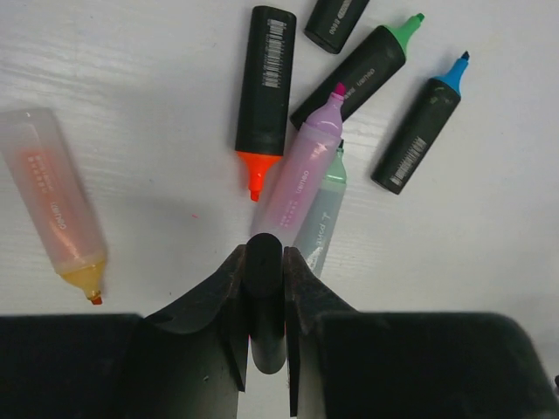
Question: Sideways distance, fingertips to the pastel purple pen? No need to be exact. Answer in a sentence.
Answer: The arm's lateral step to align the jaws with the pastel purple pen is 22 millimetres right.

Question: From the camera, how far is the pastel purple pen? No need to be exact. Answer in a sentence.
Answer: The pastel purple pen appears at a camera distance of 185 millimetres.

